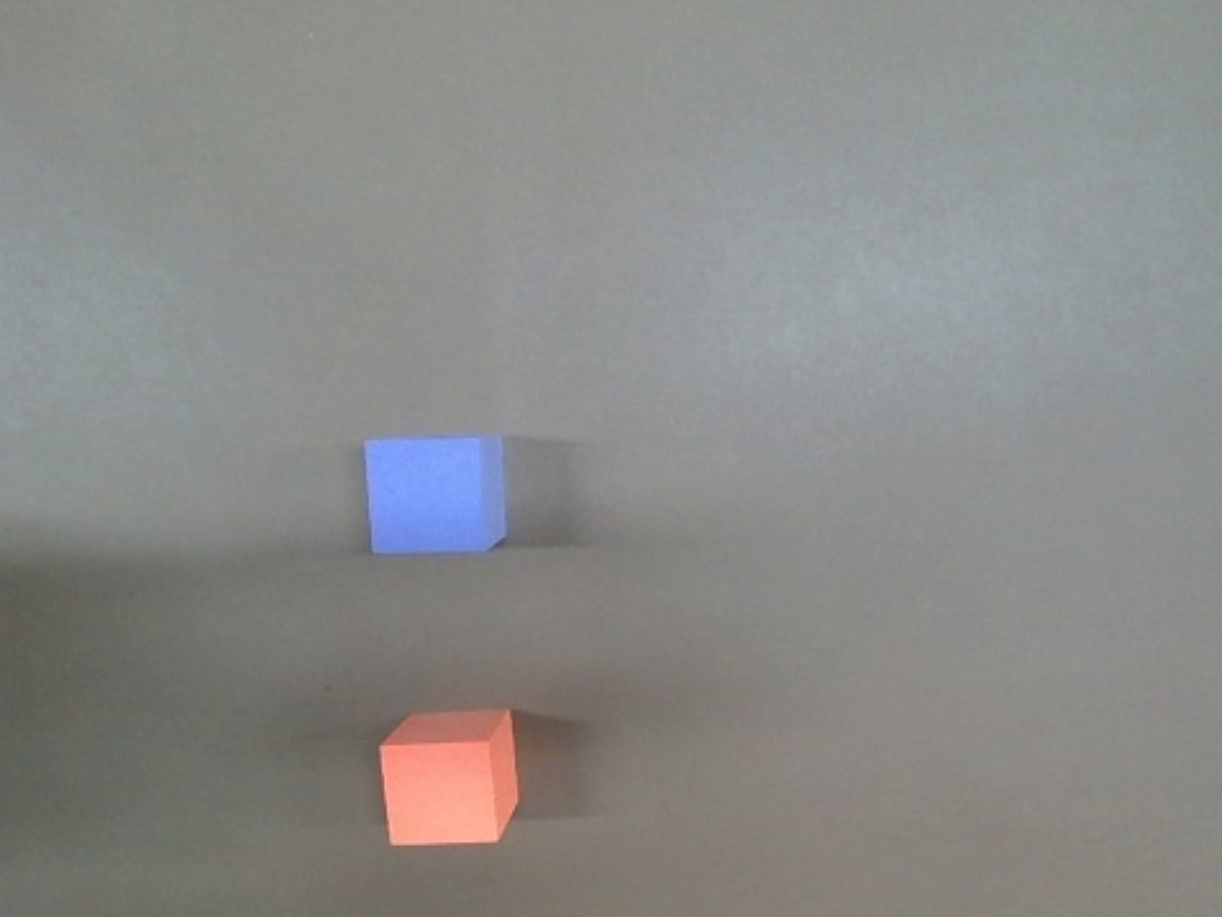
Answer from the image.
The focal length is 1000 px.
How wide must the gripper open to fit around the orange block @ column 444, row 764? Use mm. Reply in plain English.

For the orange block @ column 444, row 764, the width is 74 millimetres.

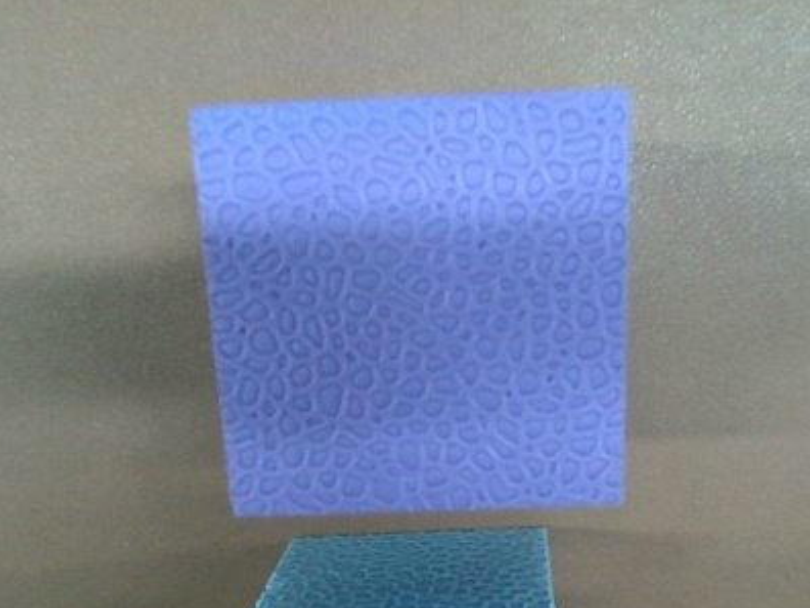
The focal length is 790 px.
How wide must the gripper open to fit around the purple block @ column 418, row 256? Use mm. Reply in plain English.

For the purple block @ column 418, row 256, the width is 58 millimetres.

